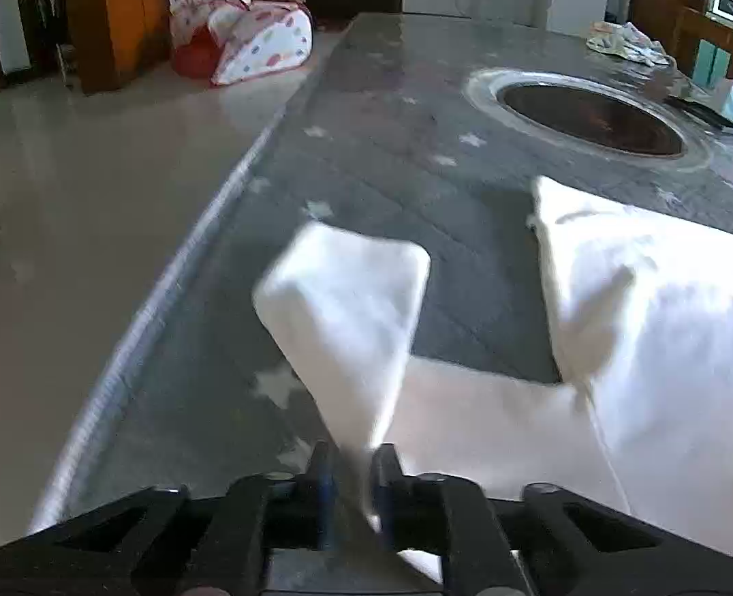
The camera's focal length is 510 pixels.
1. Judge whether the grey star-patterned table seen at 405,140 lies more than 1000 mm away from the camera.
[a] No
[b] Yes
[a] No
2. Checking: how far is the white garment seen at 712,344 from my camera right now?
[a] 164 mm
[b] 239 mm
[b] 239 mm
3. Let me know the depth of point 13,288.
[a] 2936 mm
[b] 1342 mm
[b] 1342 mm
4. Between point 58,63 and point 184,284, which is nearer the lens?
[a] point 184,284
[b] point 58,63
[a] point 184,284
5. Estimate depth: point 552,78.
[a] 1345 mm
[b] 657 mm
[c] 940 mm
[b] 657 mm
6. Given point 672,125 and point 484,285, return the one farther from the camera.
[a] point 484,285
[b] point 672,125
[b] point 672,125
